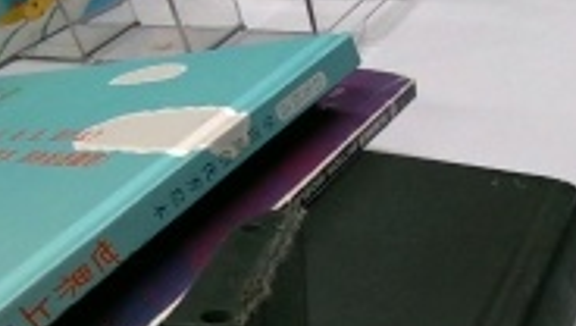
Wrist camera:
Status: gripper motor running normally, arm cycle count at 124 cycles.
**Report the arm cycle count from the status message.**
124 cycles

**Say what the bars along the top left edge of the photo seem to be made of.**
Thin metal wire

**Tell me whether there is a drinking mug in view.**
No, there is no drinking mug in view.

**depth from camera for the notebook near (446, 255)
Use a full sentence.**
Looking through the camera, the notebook near (446, 255) is about 15.8 cm away.

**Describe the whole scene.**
A turquoise book with pale patches and reddish lettering lies tilted over a thinner purple book. A dark, worn-looking object fills the lower right, with a pale surface behind it and some thin wire bars at the top left.

